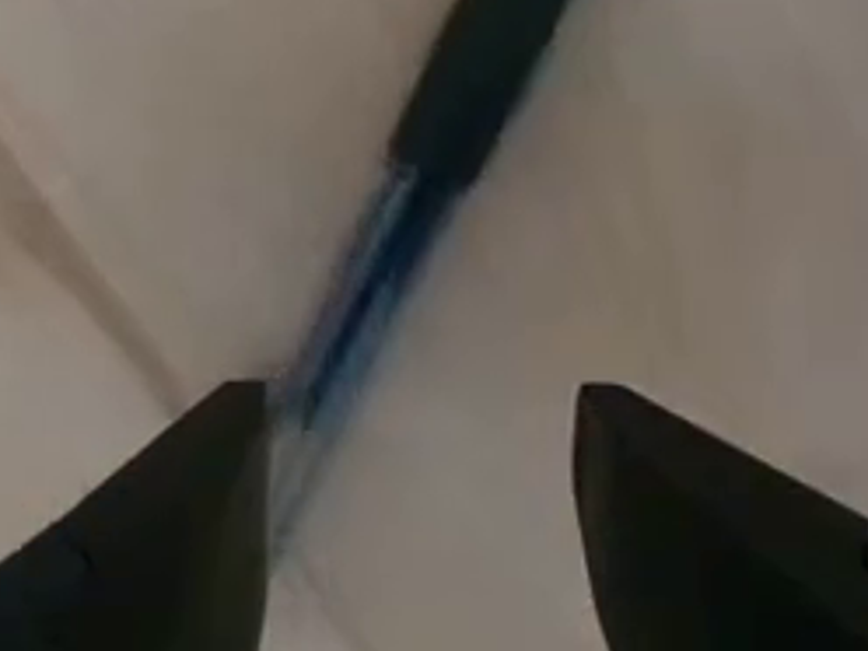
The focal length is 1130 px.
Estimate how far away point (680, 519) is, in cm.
8.0
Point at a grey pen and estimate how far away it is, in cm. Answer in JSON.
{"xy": [498, 29], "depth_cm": 11.9}
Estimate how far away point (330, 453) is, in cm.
13.8
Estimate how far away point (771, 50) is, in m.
0.120
